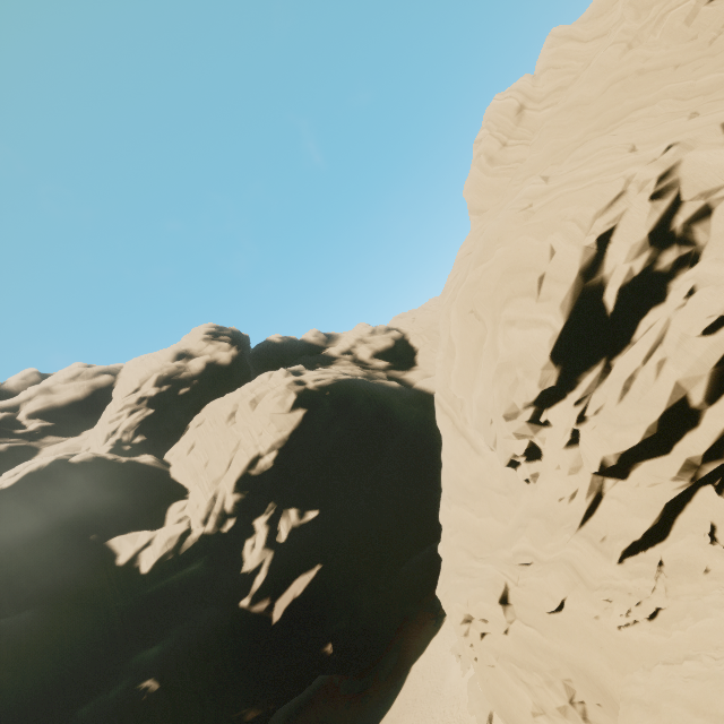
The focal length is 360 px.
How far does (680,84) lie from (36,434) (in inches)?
3557

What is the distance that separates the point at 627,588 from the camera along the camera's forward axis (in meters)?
14.7

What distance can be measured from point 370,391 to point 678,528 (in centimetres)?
4924

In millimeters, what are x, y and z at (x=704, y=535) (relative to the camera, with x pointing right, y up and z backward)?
(12740, -6465, -13477)

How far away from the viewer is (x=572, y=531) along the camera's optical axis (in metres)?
16.7

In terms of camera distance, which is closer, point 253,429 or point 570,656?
point 570,656

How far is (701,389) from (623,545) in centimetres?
700

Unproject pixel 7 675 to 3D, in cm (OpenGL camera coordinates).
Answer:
(-3212, -2843, -3278)

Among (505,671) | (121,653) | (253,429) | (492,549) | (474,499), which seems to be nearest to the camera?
(505,671)

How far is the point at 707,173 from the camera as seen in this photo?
13148 mm

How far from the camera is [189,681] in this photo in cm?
3391

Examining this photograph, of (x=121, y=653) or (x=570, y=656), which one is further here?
(x=121, y=653)

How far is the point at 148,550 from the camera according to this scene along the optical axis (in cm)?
4334

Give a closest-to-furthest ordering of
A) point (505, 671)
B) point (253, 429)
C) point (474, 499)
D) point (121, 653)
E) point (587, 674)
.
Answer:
point (587, 674), point (505, 671), point (474, 499), point (121, 653), point (253, 429)

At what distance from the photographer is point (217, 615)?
3925 cm

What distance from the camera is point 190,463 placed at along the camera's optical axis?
175 ft

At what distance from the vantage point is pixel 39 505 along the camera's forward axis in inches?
1914

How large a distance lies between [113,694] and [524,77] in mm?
62116

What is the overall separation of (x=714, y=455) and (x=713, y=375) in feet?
9.76

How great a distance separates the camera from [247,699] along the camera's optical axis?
33.5m

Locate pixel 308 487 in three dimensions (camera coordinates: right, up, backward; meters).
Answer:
(-7.14, -16.62, -48.12)

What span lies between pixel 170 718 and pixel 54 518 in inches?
1260

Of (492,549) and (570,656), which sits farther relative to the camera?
(492,549)
